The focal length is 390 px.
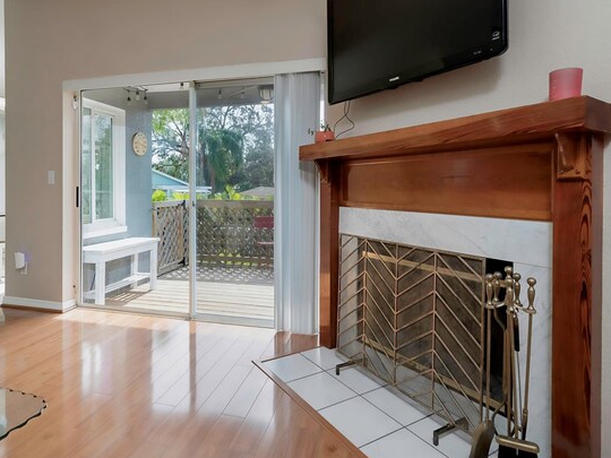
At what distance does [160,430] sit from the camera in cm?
165

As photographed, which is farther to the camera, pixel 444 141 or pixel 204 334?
pixel 204 334

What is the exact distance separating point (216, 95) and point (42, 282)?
2222 mm

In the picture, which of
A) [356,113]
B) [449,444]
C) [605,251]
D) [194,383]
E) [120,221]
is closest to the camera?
[605,251]

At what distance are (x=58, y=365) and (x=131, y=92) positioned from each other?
2.67 meters

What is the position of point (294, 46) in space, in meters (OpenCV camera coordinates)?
(-0.08, -1.29, 2.69)

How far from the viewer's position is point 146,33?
300 centimetres

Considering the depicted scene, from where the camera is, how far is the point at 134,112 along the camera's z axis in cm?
396

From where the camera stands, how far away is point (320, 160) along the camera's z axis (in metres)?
2.40

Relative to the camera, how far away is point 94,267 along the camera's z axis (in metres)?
3.51

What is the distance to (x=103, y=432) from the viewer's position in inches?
63.9

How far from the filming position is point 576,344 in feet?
4.19

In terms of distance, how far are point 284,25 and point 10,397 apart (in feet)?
8.52

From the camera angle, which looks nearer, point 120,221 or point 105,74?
point 105,74

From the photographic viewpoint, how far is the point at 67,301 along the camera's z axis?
3325 millimetres

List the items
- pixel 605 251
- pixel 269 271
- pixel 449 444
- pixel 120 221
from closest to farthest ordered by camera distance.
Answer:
pixel 605 251 → pixel 449 444 → pixel 269 271 → pixel 120 221

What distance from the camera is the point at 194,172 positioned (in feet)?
9.91

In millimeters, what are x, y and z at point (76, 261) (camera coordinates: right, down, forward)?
(-2035, 289, 3387)

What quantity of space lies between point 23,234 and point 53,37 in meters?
1.72

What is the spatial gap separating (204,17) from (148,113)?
5.16 ft

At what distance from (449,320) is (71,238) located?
3146mm

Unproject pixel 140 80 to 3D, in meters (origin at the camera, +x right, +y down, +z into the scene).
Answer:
(-1.32, -1.19, 3.02)

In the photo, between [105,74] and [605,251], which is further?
[105,74]
